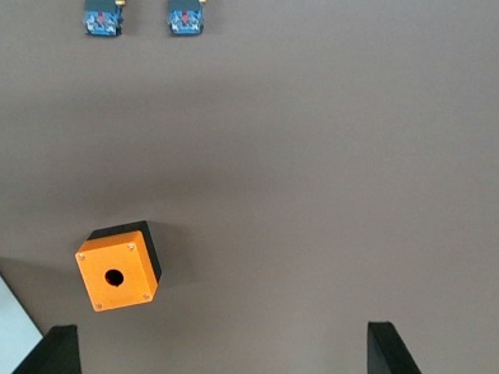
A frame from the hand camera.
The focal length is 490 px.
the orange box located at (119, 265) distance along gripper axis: 38.9 centimetres
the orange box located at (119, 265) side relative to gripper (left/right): left
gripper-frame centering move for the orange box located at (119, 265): 14.2 centimetres to the left, 11.4 centimetres down
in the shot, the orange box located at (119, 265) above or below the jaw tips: above
